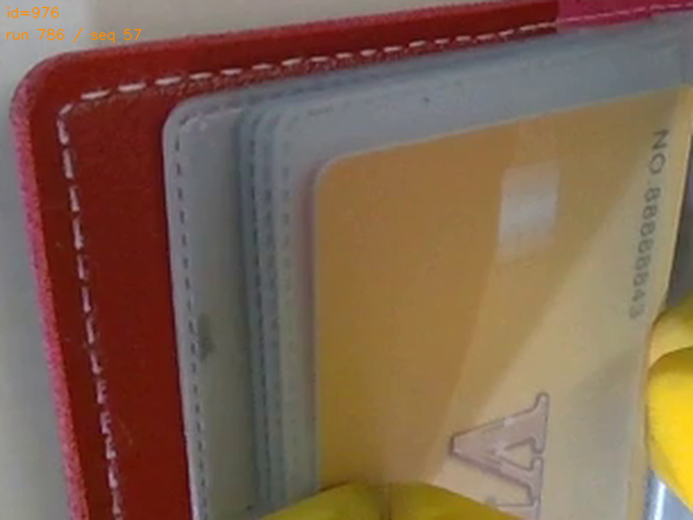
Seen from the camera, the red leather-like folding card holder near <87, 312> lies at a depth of eight centimetres.
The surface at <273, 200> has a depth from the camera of eight centimetres.
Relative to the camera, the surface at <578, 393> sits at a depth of eleven centimetres.
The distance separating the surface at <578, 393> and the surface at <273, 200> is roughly five centimetres.
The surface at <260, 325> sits eight centimetres from the camera.
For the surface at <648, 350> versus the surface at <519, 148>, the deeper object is the surface at <648, 350>.
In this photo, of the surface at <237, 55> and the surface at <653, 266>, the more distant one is the surface at <653, 266>.
